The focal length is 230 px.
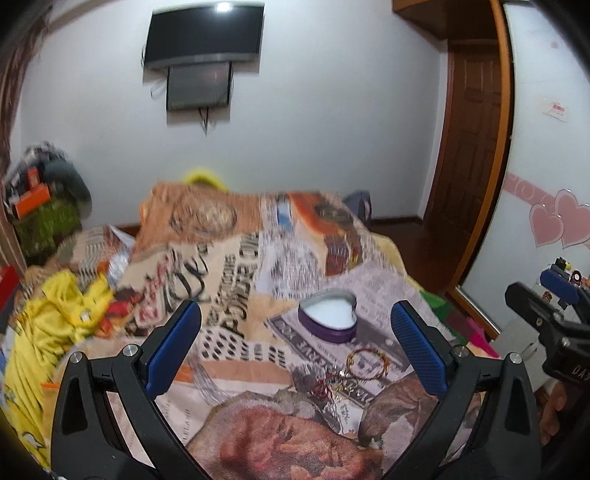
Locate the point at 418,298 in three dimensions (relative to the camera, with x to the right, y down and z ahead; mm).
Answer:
(258, 126, 415)

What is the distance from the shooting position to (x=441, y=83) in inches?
57.34

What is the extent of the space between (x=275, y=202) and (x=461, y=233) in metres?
1.71

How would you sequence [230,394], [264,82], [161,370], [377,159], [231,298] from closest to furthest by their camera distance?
[161,370] < [230,394] < [231,298] < [264,82] < [377,159]

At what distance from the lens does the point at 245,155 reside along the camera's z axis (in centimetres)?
139.8

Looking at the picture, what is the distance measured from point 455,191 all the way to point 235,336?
212.3cm

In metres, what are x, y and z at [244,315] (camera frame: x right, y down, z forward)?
(-0.081, 0.121, 0.334)

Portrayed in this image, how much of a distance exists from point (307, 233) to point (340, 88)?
4.067 feet

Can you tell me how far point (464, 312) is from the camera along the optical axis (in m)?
1.04

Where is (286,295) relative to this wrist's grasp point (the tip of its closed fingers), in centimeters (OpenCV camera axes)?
(-1.8, 7.4, 28.6)

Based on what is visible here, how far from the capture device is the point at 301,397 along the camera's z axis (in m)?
0.21

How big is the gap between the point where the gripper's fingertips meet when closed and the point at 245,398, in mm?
165

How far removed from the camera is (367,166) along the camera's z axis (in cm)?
171.5

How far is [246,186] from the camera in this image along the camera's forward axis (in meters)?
1.51

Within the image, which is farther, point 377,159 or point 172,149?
point 377,159

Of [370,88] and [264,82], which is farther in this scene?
[370,88]

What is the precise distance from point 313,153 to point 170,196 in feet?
3.71

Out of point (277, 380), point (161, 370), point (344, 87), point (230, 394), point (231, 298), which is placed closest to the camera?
point (161, 370)

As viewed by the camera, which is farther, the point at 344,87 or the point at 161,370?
the point at 344,87

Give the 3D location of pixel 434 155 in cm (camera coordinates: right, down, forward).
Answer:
(135.7, -80.5, 181.1)

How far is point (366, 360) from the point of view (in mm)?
284

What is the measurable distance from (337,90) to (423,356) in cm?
168.0

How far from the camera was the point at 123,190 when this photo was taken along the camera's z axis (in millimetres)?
1207

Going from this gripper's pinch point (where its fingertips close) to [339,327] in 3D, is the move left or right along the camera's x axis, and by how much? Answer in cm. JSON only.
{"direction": "right", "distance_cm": 6.4}

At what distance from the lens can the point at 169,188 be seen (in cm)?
67.1

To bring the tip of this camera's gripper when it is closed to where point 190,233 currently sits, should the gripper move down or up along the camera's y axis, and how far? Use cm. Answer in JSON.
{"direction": "up", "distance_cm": 4.9}

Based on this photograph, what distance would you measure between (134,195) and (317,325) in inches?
60.57
